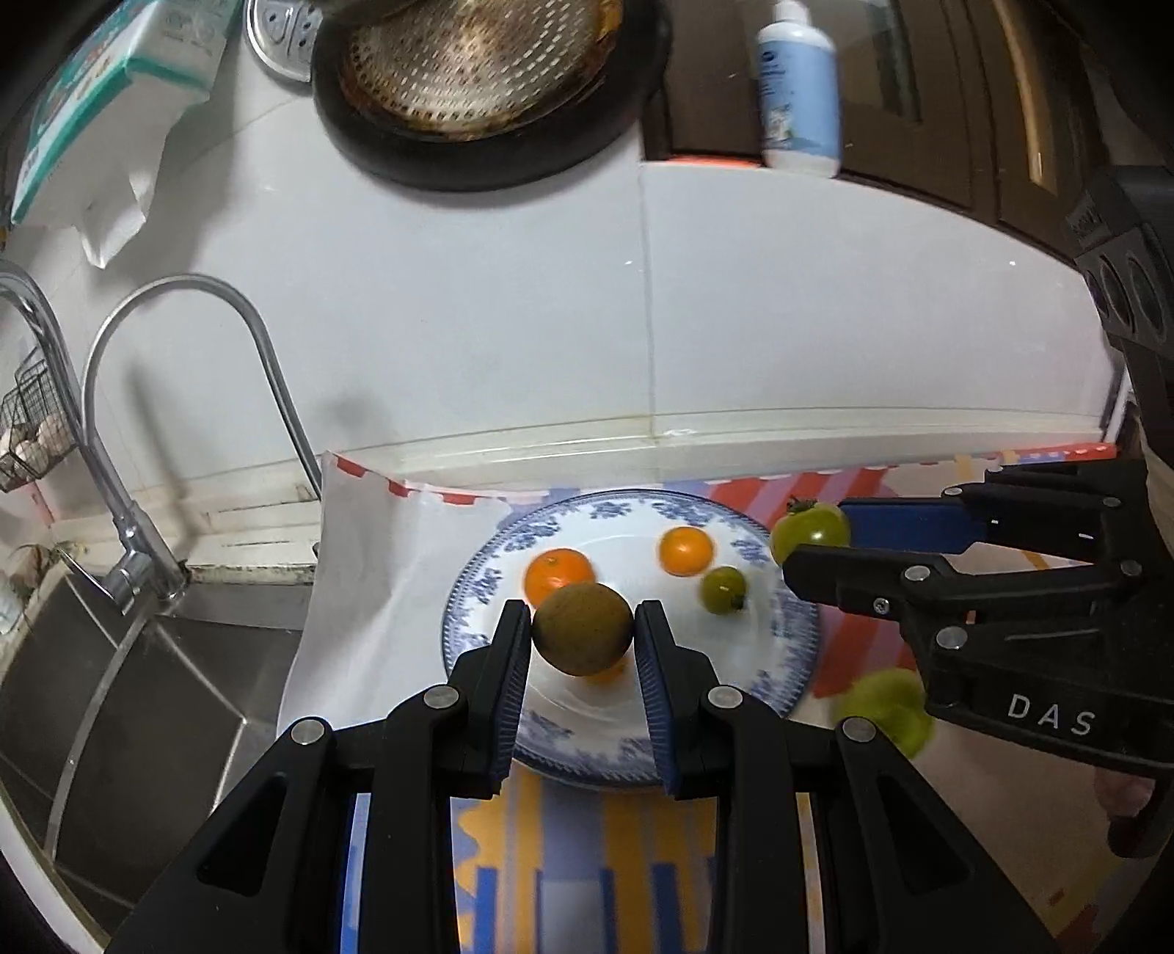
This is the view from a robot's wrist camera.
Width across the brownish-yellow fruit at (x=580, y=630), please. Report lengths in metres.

0.025 m

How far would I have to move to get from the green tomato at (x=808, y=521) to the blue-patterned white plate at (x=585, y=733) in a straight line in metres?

0.138 m

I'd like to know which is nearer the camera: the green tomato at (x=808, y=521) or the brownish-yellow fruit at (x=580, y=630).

the brownish-yellow fruit

